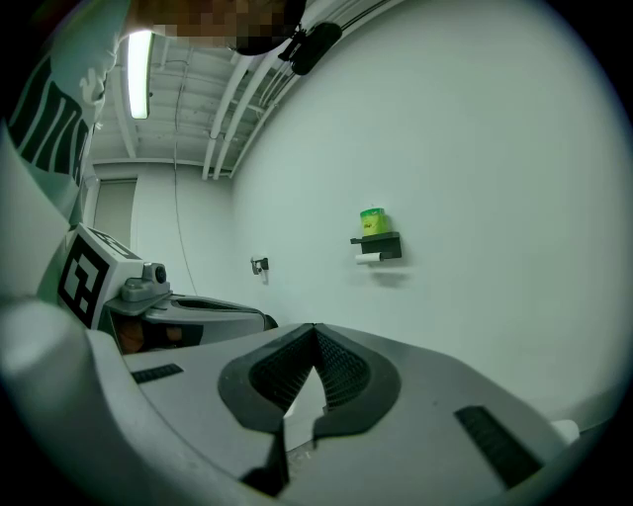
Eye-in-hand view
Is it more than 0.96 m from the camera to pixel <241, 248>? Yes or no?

Yes.

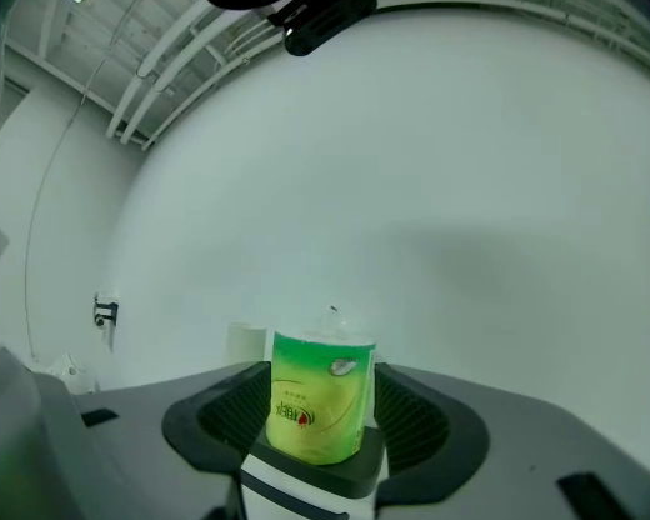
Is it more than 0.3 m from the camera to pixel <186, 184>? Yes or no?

Yes.

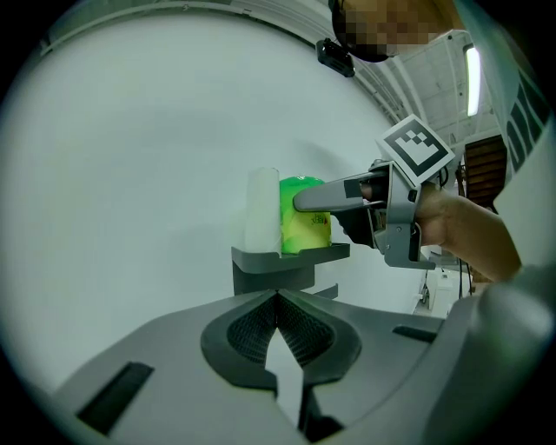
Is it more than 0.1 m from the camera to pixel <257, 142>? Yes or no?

Yes.

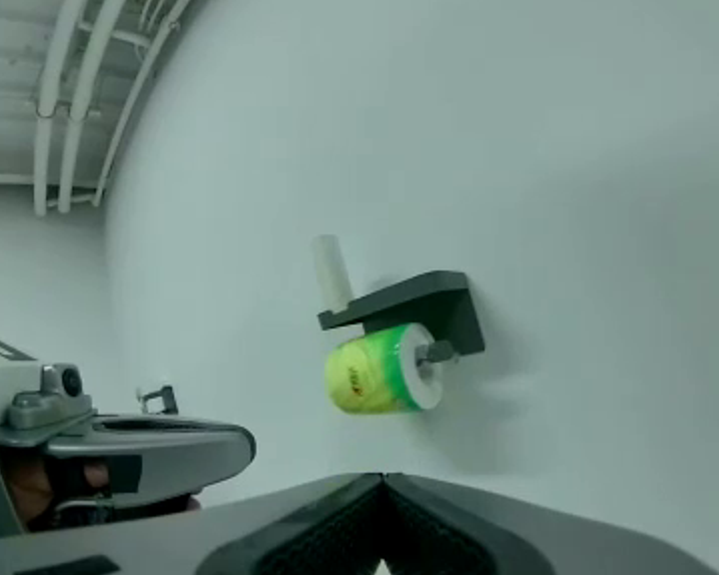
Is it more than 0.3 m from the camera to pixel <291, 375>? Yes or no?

Yes.

